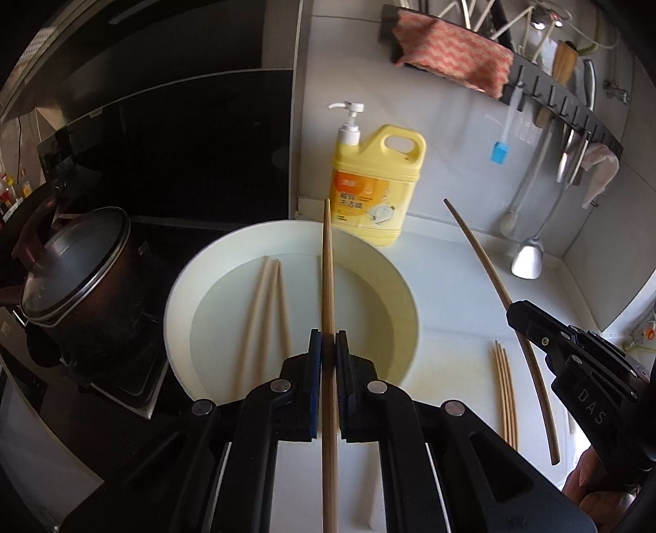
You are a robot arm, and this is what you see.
point 488,292 depth from viewpoint:
16.2 inches
range point 129,383 to point 292,342:
9.3 inches
depth offset point 129,383 relative to point 231,410:
6.4 inches
point 292,342 distance from lens:
11.4 inches
